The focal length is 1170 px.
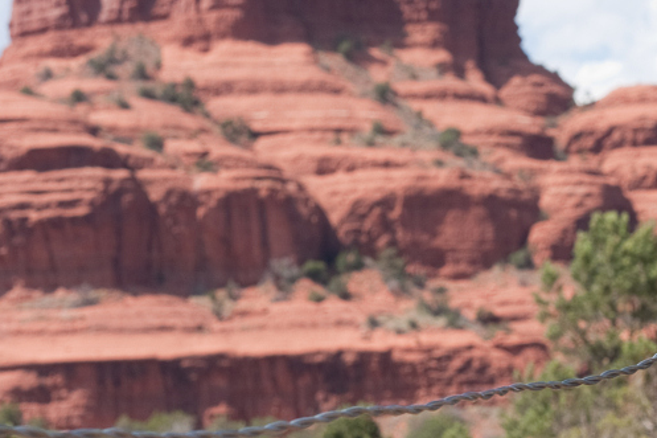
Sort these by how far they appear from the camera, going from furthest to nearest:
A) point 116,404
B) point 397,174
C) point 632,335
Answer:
point 397,174, point 116,404, point 632,335

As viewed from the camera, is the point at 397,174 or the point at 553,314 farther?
the point at 397,174

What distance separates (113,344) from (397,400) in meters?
14.2

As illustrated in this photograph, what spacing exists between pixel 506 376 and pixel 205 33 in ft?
118

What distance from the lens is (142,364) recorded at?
191 ft

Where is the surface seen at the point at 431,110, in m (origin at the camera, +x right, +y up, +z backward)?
(6.91, 7.24, -78.49)

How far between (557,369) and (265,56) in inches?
2578

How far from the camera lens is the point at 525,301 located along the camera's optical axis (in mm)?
62620

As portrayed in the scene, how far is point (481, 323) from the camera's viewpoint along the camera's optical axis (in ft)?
202

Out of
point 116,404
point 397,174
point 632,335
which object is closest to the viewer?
point 632,335

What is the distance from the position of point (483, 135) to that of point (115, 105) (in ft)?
75.0

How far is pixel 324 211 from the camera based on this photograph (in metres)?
68.1

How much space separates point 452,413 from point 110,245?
84.5 feet

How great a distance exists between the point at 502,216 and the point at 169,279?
62.7 feet

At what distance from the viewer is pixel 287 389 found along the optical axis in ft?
194

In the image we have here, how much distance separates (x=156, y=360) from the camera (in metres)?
58.8

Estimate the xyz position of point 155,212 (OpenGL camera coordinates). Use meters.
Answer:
(-9.18, 0.33, -64.88)

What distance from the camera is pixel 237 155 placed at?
6784cm

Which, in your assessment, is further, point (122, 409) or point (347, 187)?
point (347, 187)

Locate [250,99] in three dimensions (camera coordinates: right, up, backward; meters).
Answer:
(-4.81, 7.49, -75.67)

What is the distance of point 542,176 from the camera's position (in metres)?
72.4

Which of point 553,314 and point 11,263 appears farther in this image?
point 11,263

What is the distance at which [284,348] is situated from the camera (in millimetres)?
59518
